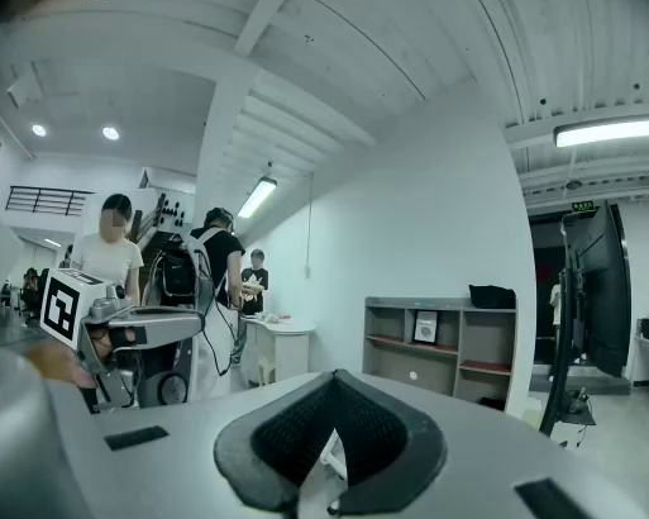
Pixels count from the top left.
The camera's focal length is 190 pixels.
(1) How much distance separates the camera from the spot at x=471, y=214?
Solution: About 88.1cm
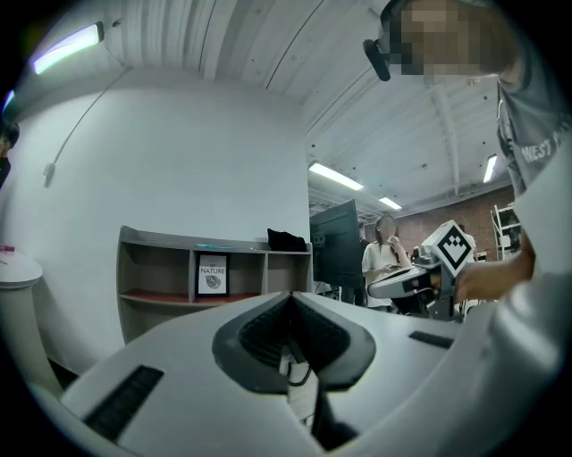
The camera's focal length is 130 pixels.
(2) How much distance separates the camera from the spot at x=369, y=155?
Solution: About 196.3cm
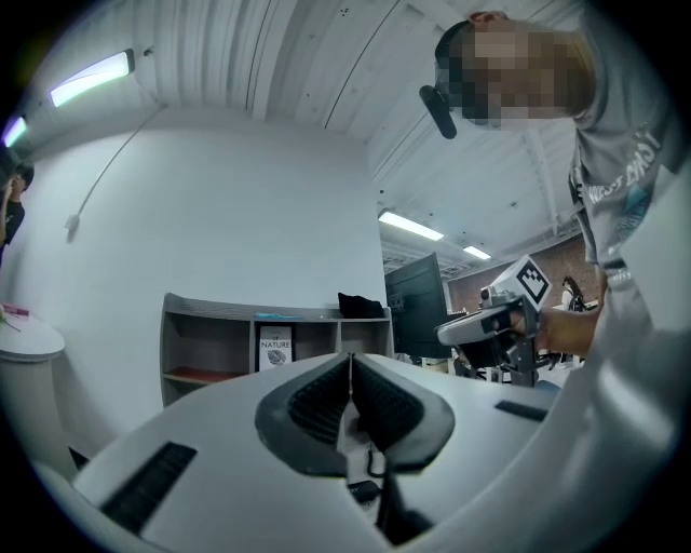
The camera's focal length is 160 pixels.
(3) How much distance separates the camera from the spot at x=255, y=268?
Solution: About 61.2cm
